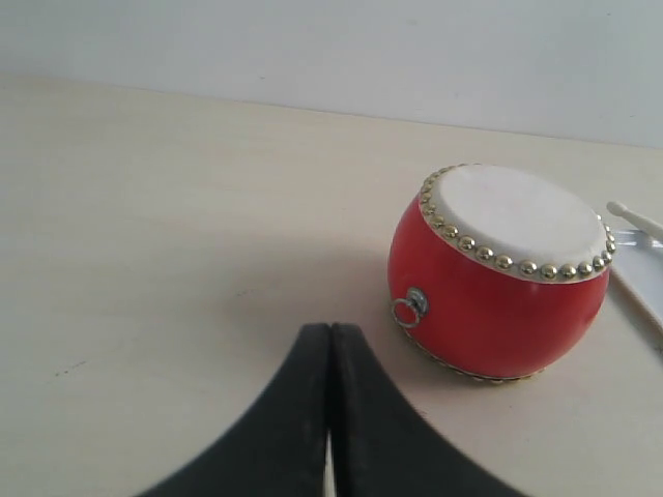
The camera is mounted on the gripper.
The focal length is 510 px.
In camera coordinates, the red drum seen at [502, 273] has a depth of 283 mm.
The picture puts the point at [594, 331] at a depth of 400 mm.
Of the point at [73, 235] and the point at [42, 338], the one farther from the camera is the point at [73, 235].
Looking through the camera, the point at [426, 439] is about 72 mm away.
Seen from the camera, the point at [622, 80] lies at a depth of 678 mm.
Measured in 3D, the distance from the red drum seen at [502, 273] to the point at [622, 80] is 536 mm.
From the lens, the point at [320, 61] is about 645 mm away.
